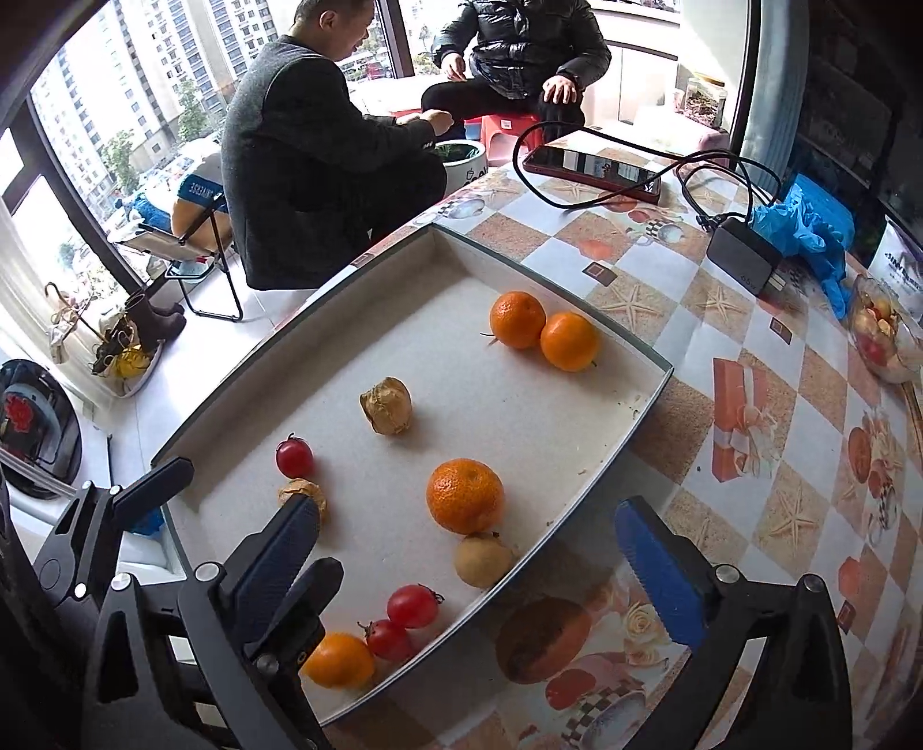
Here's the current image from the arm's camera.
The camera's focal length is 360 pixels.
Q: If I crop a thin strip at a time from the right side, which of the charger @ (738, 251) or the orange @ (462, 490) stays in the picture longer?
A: the orange
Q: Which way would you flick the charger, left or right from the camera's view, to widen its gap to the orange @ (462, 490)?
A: right
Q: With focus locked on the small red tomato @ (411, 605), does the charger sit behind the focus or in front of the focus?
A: behind the focus
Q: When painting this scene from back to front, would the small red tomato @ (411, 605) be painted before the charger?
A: no
